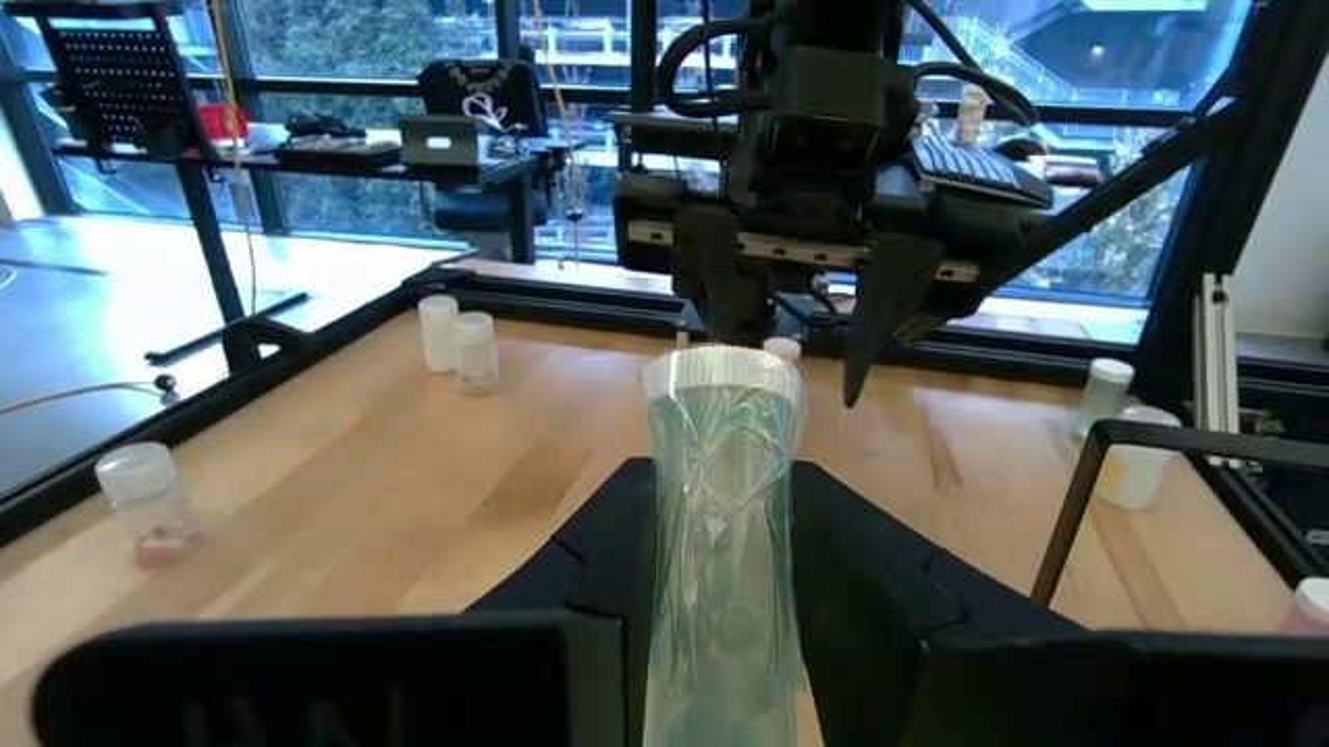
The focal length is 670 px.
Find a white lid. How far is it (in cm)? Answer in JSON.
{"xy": [1109, 370], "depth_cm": 48.9}
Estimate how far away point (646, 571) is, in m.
0.069
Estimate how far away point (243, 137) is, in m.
2.356
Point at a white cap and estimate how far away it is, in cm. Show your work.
Position in the image: (136, 467)
Endpoints: (130, 447), (143, 499)
Size in pixels = sqrt((143 - 130)^2 + (499 - 447)^2) = 54 px
True size ≈ 2.9 cm
Distance = focal length * true size / size in pixels = 670 * 2.9 / 54 = 36.0 cm
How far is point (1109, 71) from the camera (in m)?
2.523
